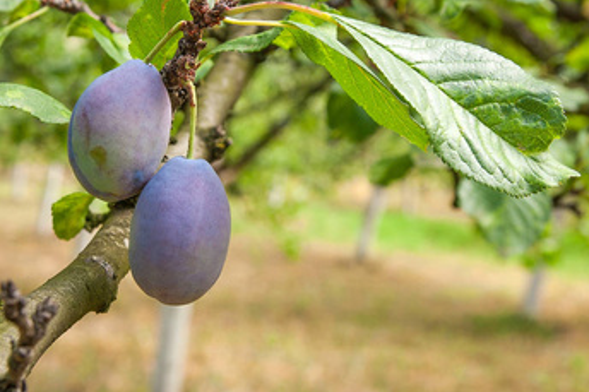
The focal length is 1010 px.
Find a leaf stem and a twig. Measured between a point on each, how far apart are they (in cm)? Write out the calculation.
Leaf stem: at (279, 7), depth ≈ 32.7 cm
Twig: at (192, 43), depth ≈ 32.6 cm
Difference across the image ≈ 3.0 cm
Depth difference = 32.7 - 32.6 = 0.1 cm
Distance = √(difference across the image² + depth difference²) = √(3.0² + 0.1²) = 3.0 cm
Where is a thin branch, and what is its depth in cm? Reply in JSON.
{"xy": [72, 5], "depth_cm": 42.9}
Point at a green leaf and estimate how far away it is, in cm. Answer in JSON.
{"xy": [473, 106], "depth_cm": 31.5}
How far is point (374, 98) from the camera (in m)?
0.324
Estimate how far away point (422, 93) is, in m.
0.310
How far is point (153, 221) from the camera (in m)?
0.313
